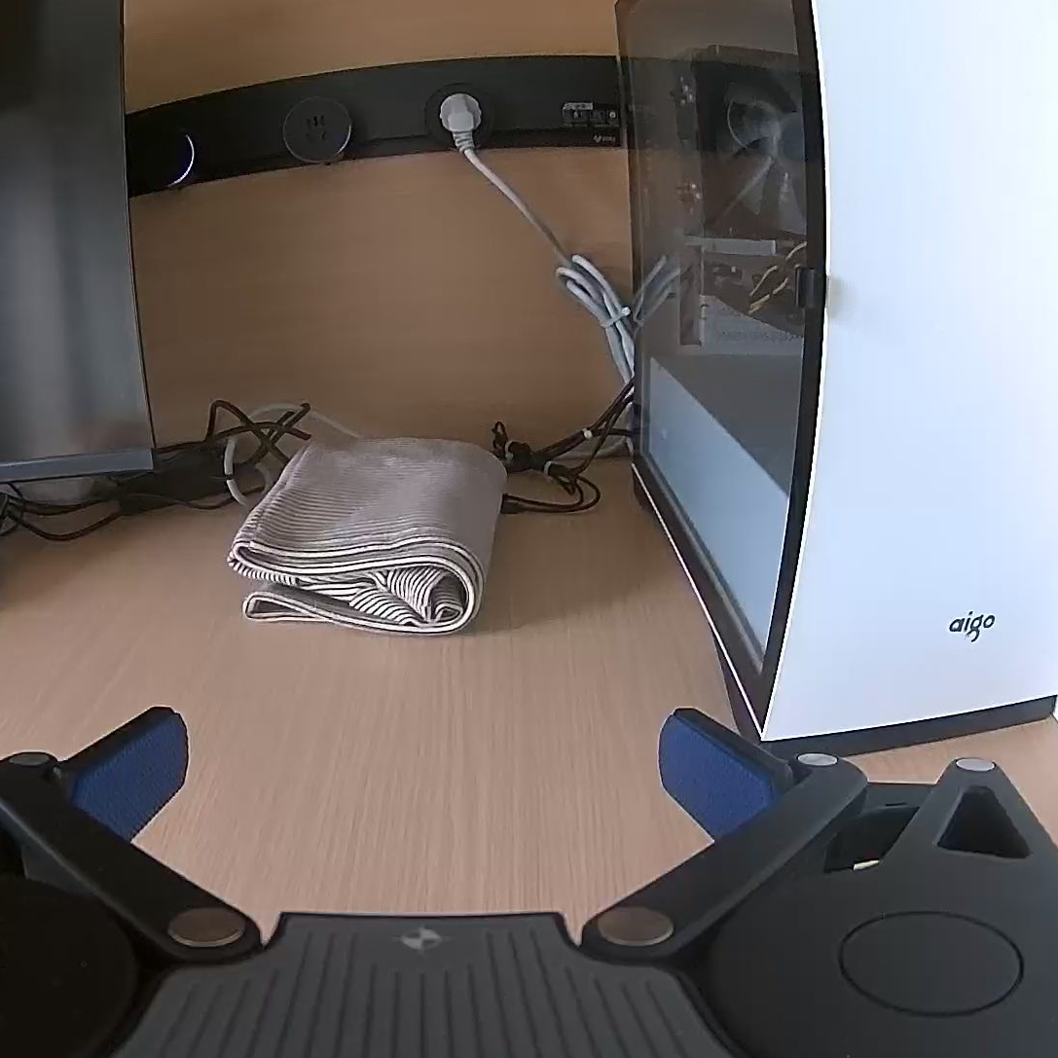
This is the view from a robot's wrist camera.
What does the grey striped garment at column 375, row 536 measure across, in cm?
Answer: 15.6cm
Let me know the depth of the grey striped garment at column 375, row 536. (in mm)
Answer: 439mm
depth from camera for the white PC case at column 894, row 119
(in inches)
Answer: 7.0in
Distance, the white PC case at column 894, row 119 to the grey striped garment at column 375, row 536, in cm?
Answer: 35.2cm
